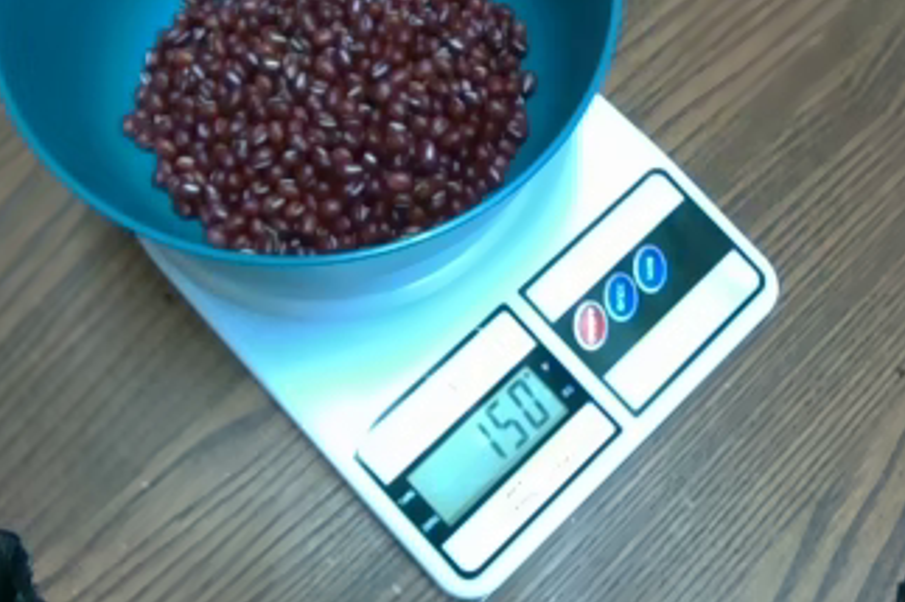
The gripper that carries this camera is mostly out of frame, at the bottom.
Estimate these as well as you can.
1. Estimate how far the scale at pixel column 685, row 351 sits to the left or right of the gripper tips.
Around 6.6 cm right.
2. How much farther forward along the tool axis is the scale at pixel column 685, row 351 than the fingertips?
Roughly 18.8 cm.
